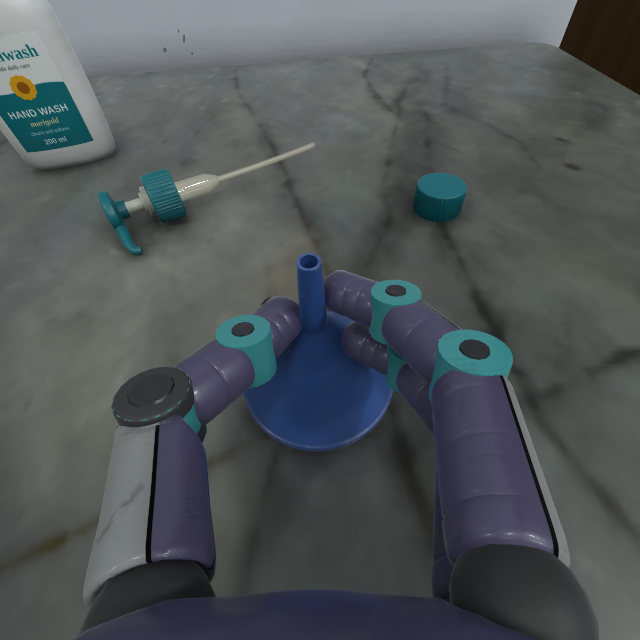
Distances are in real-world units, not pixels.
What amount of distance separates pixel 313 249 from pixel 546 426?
154 millimetres

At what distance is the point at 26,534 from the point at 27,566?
0.011 metres

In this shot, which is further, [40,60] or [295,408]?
[40,60]

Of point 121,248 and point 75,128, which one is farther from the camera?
point 75,128

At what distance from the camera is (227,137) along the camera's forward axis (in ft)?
1.085

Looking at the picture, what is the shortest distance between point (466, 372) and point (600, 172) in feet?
0.964

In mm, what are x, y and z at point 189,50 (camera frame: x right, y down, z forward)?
(-169, -349, 460)

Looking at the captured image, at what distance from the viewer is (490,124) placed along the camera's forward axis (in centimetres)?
32.3

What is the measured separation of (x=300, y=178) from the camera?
0.279 meters

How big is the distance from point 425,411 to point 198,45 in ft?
1.822

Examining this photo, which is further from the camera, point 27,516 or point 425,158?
point 425,158

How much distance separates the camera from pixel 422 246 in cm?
22.2

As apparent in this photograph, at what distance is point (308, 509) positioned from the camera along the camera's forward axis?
0.434 ft

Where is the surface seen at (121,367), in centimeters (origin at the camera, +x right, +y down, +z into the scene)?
(-9.8, 2.4, 17.6)

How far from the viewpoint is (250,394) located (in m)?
0.140

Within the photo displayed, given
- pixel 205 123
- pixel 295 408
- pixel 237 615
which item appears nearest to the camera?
pixel 237 615

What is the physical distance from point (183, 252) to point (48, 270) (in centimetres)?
8.4

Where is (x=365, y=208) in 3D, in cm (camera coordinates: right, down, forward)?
(3.2, -7.9, 25.0)

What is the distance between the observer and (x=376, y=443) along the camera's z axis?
0.147m

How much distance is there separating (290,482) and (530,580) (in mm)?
109

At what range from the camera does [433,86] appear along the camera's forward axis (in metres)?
0.386

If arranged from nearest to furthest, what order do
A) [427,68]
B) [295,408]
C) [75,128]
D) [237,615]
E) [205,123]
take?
[237,615], [295,408], [75,128], [205,123], [427,68]

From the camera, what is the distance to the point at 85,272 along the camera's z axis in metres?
0.221
